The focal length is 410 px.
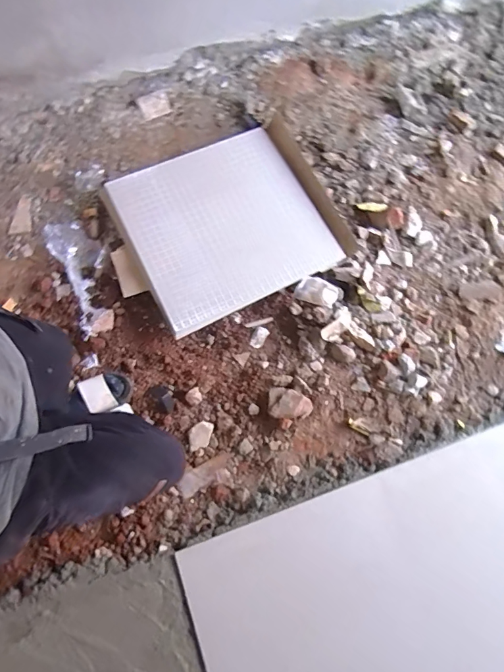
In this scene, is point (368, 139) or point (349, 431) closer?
point (349, 431)

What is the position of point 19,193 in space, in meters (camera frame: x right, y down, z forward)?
(-0.795, -0.487, 1.398)

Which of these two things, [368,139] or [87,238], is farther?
[368,139]

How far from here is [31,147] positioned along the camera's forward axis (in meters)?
1.431

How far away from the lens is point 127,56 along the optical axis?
136.3 cm

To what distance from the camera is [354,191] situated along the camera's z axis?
57.40 inches

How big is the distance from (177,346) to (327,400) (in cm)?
49.8

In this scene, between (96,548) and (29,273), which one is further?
(29,273)

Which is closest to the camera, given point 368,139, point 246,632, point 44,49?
point 246,632

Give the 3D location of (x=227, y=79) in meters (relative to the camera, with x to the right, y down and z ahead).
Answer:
(-0.091, -0.969, 1.544)

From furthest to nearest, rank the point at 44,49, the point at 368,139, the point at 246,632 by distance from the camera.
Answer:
the point at 368,139
the point at 44,49
the point at 246,632

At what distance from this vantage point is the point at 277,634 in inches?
41.59

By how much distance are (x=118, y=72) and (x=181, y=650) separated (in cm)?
174.4

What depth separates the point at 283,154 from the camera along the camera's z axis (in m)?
1.466

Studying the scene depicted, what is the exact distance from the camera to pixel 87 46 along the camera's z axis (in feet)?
4.252

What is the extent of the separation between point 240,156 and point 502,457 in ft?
4.201

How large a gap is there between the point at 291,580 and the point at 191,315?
2.602ft

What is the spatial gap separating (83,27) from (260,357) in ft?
3.832

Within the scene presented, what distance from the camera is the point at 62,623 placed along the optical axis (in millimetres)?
1033

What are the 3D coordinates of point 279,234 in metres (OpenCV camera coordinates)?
(0.090, -0.337, 1.355)

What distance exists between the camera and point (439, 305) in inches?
53.77

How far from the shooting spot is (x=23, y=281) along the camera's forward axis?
1346 millimetres

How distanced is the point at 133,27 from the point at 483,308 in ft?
4.818
